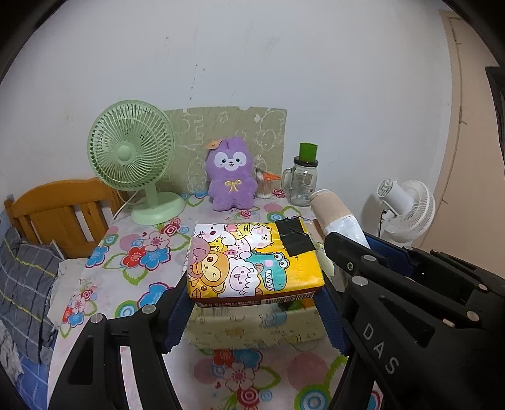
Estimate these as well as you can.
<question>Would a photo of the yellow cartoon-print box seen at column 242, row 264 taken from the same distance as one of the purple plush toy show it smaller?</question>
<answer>Yes</answer>
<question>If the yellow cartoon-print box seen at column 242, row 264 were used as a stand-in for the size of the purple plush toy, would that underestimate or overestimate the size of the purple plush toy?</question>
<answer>Underestimate</answer>
